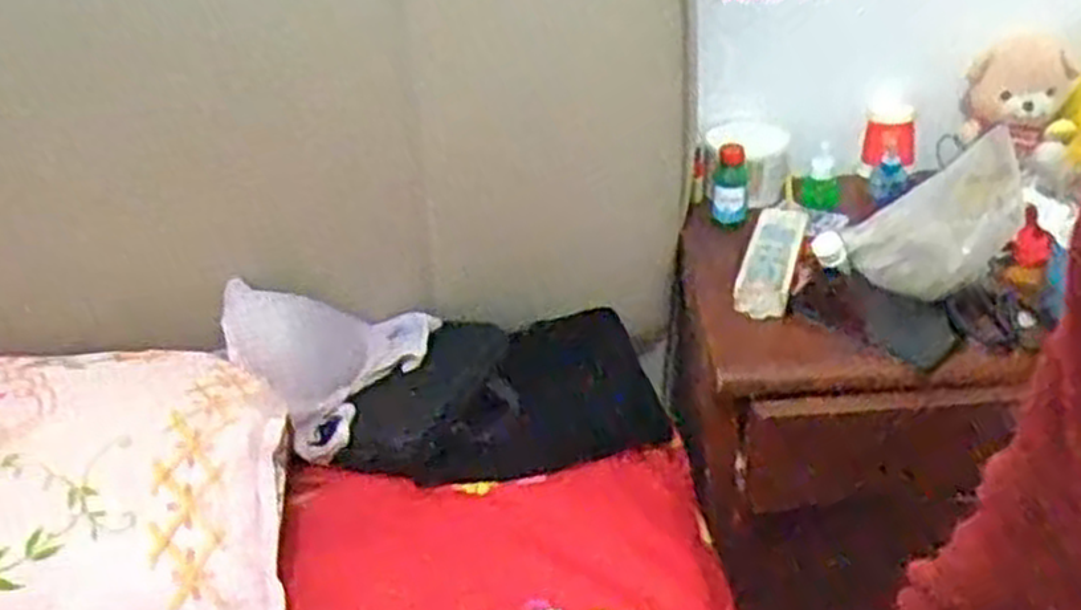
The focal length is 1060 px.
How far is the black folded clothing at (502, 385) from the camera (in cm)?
117.1
